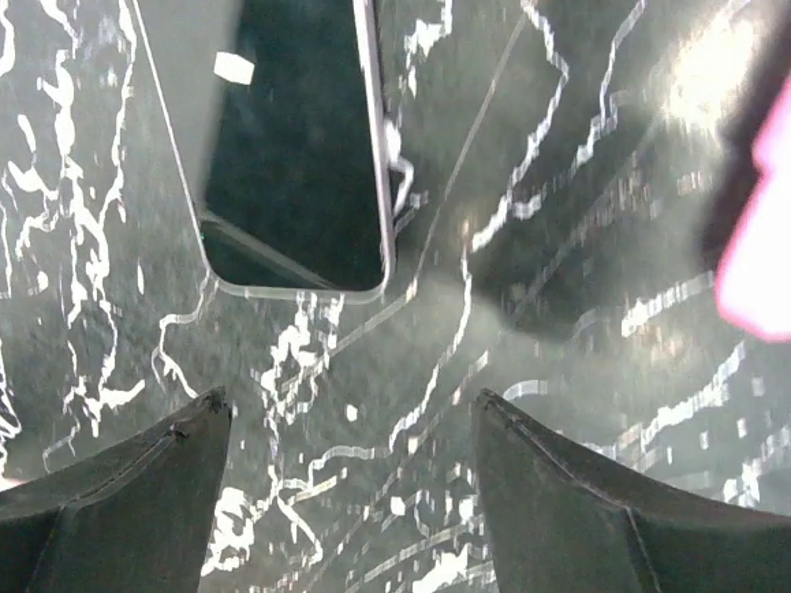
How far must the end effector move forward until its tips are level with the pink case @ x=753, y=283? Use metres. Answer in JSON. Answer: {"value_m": 0.006}
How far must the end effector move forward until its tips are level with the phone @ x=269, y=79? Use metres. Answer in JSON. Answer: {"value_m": 0.080}
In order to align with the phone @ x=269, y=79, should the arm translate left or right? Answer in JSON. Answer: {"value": "left"}
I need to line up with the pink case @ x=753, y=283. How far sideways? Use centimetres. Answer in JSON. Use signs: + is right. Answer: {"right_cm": 9.4}
